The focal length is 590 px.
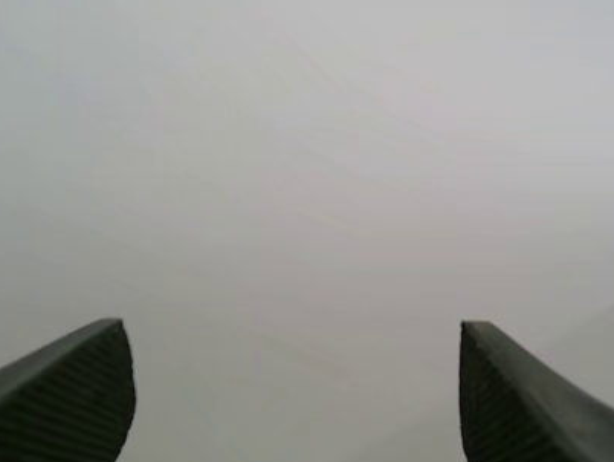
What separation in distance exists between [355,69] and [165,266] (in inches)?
8.11

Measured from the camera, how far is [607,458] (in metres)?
0.064

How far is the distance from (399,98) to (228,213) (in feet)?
0.517

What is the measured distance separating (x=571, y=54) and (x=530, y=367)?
0.431 m

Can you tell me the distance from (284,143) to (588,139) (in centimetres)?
24.4

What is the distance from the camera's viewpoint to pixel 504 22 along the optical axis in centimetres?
44.7

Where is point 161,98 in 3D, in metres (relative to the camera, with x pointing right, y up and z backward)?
(-0.108, 0.099, -0.444)

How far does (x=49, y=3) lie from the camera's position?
1.431ft

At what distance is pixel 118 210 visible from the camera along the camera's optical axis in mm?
450

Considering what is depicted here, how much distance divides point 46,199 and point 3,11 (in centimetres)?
13.9

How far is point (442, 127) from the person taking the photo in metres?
0.453

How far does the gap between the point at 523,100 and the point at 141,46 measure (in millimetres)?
296

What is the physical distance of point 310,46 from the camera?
1.457 ft

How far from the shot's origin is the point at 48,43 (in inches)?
17.26

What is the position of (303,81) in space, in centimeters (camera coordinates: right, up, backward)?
(-0.3, 11.4, -44.6)

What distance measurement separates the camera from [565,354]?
1.540ft

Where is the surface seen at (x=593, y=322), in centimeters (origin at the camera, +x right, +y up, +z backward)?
(23.3, -7.4, -46.8)

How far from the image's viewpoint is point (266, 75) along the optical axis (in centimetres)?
44.5
